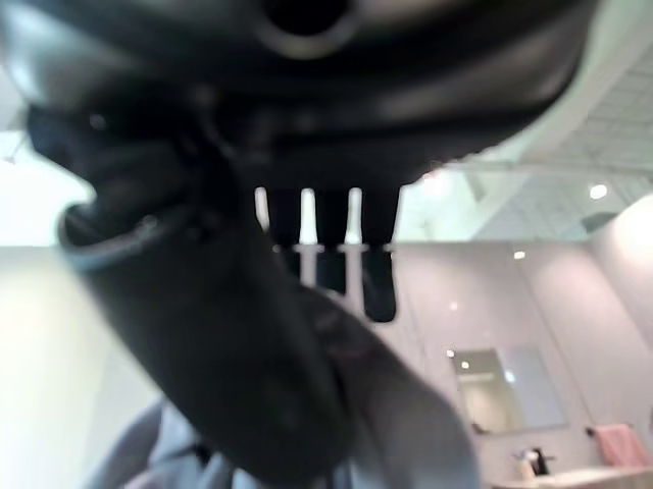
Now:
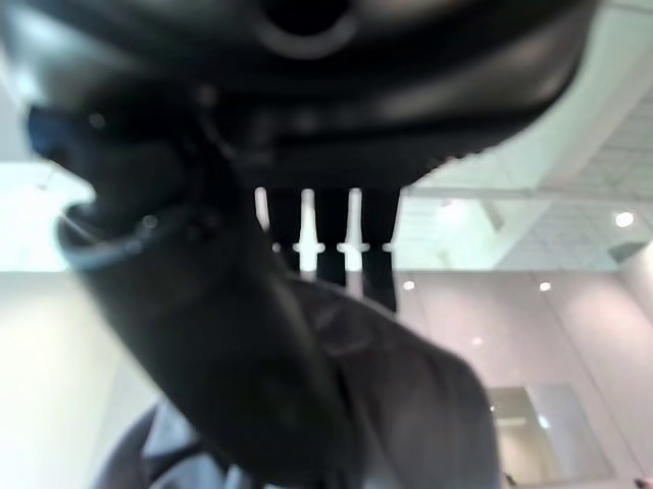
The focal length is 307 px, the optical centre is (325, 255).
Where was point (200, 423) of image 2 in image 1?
on the gripper
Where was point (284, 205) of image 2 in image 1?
moved
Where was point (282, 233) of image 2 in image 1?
moved
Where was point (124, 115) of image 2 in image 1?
on the gripper
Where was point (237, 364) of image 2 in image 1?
on the gripper
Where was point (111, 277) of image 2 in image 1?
on the gripper
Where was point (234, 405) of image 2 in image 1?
on the gripper
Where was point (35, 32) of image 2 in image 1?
on the gripper
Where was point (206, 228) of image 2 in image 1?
on the gripper
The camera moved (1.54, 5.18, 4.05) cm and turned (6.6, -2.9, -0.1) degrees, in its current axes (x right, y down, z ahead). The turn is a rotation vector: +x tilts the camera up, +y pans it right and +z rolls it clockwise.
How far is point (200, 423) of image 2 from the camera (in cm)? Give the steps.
Match in image 1: it moves with the camera, so can't triangulate
Depth by eye ≈ 6.7 cm
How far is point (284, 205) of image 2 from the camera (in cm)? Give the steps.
Match in image 1: it moved, so can't triangulate
Depth by eye ≈ 11.5 cm
